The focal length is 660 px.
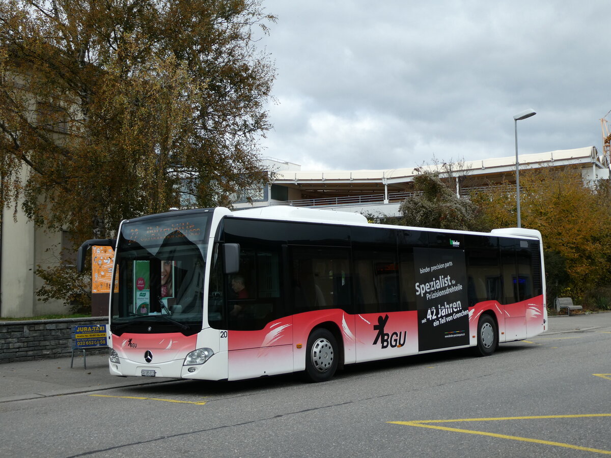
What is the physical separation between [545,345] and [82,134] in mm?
14609

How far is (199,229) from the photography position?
10086mm

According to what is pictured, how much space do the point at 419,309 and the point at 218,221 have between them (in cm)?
535

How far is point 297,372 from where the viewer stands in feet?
40.7

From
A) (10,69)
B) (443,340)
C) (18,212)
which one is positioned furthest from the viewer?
(18,212)

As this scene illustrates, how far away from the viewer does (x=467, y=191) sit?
53.8 meters

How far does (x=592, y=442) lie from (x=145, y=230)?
722cm

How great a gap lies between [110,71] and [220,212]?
10.4 meters

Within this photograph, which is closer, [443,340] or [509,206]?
[443,340]

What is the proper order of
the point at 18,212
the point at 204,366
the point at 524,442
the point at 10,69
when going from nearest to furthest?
the point at 524,442
the point at 204,366
the point at 10,69
the point at 18,212

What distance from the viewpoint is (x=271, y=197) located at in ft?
212

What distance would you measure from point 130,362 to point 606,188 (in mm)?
45673

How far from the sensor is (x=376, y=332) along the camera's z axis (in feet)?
40.6

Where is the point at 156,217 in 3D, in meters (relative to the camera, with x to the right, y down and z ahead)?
(-2.41, -0.19, 10.66)

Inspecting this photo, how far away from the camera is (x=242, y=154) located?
22.5 metres

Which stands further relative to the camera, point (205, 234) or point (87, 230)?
point (87, 230)

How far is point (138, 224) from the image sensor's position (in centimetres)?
1088

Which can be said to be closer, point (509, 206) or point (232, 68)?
point (232, 68)

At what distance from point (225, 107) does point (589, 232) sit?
20393mm

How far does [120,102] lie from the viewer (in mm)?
18156

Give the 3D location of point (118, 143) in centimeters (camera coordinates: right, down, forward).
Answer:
(-520, -239, 1839)

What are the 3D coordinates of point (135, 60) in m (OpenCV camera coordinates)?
(-5.22, -5.17, 20.20)

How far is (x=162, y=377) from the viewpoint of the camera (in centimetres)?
1231
